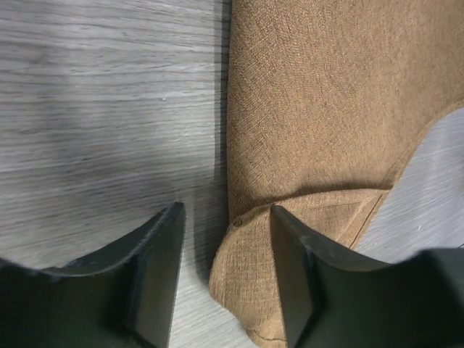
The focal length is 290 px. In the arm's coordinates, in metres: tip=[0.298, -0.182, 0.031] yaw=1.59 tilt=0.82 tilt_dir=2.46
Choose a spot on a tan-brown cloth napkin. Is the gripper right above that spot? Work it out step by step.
Tan-brown cloth napkin: at (341, 85)
Where the gripper would land: (208, 199)
Error right in the picture ≈ 0.102 m
Error up in the picture ≈ 0.064 m
Picture right, in the arm's axes = (cos(yaw), sin(yaw)) = (cos(1.59), sin(1.59)) = (-0.019, 1.000)
Picture up, in the arm's axes = (-sin(yaw), cos(yaw)) = (-1.000, -0.019)
Move = error right × picture right + error up × picture up = 0.102 × (-0.019, 1.000) + 0.064 × (-1.000, -0.019) = (-0.066, 0.101) m
Goal = tip + move = (0.298, -0.182) + (-0.066, 0.101) = (0.232, -0.081) m
Distance to move = √((-0.066)² + 0.101²) = 0.121 m
Lined up (within 0.02 m)? 0.121 ≥ 0.02, so no
